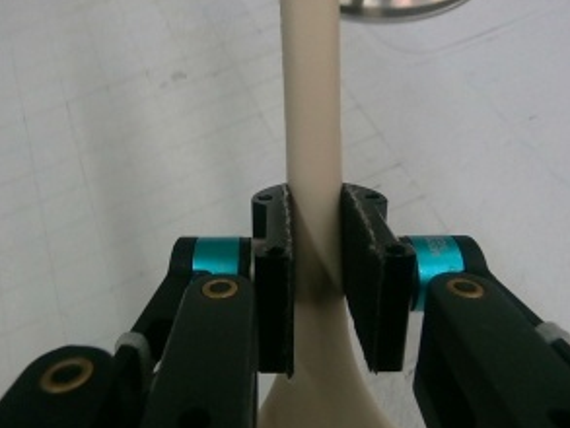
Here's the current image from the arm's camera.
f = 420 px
Query: Could you figure out which of the point at (370, 321) and the point at (160, 222) is farther away?
Result: The point at (160, 222).
Query: If I drew a straight line from the point at (61, 127) to the point at (469, 323), how long would it be in centimeters?
Result: Around 22.8 cm.
Query: Guess how far the point at (61, 127) is from the lens. Answer in centimeters.
Result: Around 22.2 cm.
Query: Determine whether the point at (469, 323) or the point at (411, 156) is closer to the camera.
Result: The point at (469, 323).
Query: What depth would a depth sensor at the camera report for the point at (187, 314) in centimeters?
Result: Around 6.1 cm.
Query: Camera-to-point at (20, 207) range in centimeters?
Result: Around 20.1 cm.
